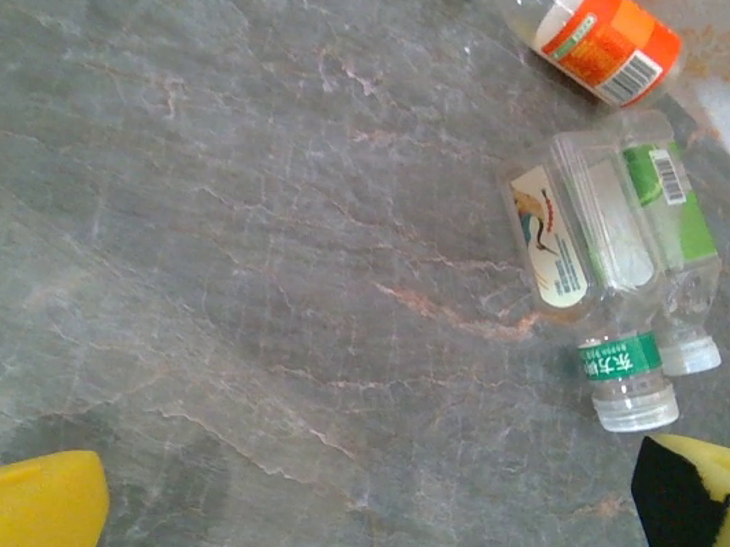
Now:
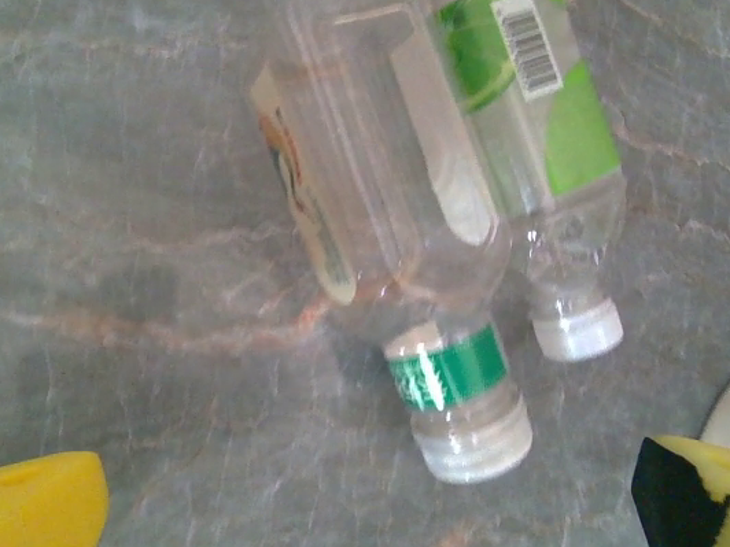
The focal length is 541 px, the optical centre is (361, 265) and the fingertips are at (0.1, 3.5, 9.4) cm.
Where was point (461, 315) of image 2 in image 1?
[635, 323]
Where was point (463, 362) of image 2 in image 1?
[637, 350]
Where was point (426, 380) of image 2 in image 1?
[615, 358]
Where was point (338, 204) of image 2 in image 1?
[585, 243]
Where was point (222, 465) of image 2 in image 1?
[478, 408]
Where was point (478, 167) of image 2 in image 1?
[645, 238]
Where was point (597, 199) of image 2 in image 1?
[707, 266]
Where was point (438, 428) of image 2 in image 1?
[614, 395]
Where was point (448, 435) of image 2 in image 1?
[621, 398]
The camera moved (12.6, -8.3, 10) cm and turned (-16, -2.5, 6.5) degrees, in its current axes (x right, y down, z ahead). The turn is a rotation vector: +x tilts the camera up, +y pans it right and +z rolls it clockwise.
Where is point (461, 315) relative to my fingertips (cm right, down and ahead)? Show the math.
In image 1: (635, 323)
Lens distortion: small
Corrected for the turn = (635, 323) rotated by (16, 2.5, -6.5) degrees = (667, 136)
Shift in x = 667 - 461 = 206 px
Pixels from centre = 667 - 361 = 306 px
Depth = (focal length * move right - pixels from centre * move ahead) / shift = (541 * 12.6 - 306 * 10) / 206 = (6816.6 - 3060) / 206 = 3756.6 / 206 = 18.2 cm
Right of the camera = (x - centre x) * depth / focal length = (461 - 361) * 18.2 / 541 = 3.4 cm
Down from the camera = (y - centre y) * depth / focal length = (315 - 265) * 18.2 / 541 = 1.7 cm
From the fingertips = (right, down, depth) - fingertips = (3.4, 1.7, 18.2) - (0.1, 3.5, 9.4) = (3.3, -1.8, 8.8) cm
Would closing now pinch that exact spot? no
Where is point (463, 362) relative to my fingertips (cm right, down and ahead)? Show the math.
In image 1: (637, 350)
Lens distortion: small
Corrected for the turn = (637, 350) rotated by (16, 2.5, -6.5) degrees = (668, 164)
Shift in x = 668 - 463 = 205 px
Pixels from centre = 668 - 361 = 307 px
Depth = (focal length * move right - pixels from centre * move ahead) / shift = (541 * 12.6 - 307 * 10) / 205 = (6816.6 - 3070) / 205 = 3746.6 / 205 = 18.3 cm
Right of the camera = (x - centre x) * depth / focal length = (463 - 361) * 18.3 / 541 = 3.5 cm
Down from the camera = (y - centre y) * depth / focal length = (362 - 265) * 18.3 / 541 = 3.3 cm
From the fingertips = (right, down, depth) - fingertips = (3.5, 3.3, 18.3) - (0.1, 3.5, 9.4) = (3.4, -0.2, 8.9) cm
Would closing now pinch that exact spot? no
